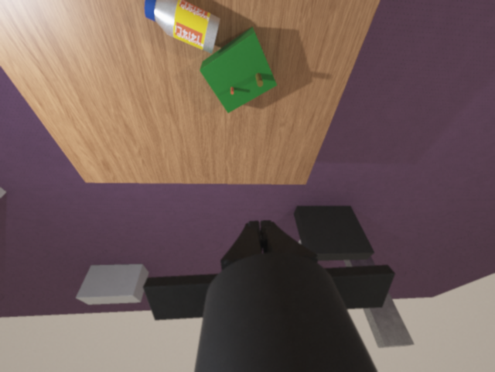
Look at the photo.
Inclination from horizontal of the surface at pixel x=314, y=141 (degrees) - 0 degrees
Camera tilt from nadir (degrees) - 47 degrees
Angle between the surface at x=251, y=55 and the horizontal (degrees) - 0 degrees
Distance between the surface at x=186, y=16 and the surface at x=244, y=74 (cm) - 11 cm
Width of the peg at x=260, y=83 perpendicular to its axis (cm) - 1 cm
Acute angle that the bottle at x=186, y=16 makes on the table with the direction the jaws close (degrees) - 23 degrees
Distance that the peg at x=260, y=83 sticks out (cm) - 4 cm
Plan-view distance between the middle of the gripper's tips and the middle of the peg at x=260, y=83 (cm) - 3 cm
